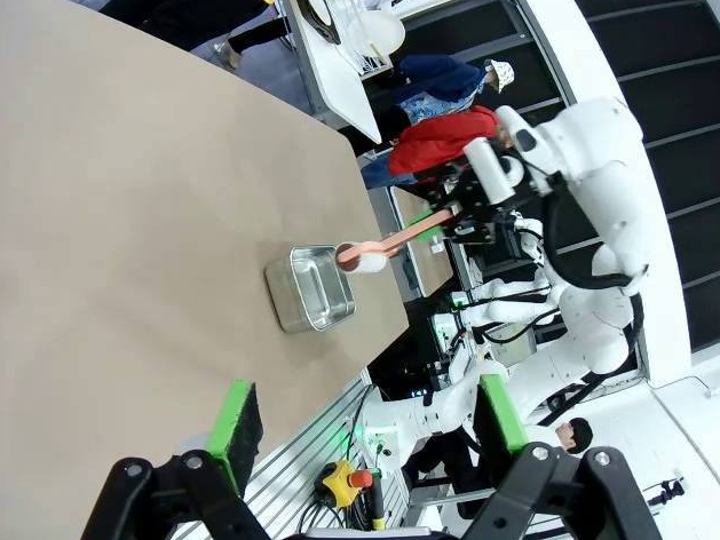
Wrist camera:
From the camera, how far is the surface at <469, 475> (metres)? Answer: 2.153 m
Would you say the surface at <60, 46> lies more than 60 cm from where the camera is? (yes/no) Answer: No
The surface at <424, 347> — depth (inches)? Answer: 79.5 in
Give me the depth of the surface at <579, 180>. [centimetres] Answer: 48.9 cm
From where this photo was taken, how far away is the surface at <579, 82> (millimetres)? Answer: 3605 mm
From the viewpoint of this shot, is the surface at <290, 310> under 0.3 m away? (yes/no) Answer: No
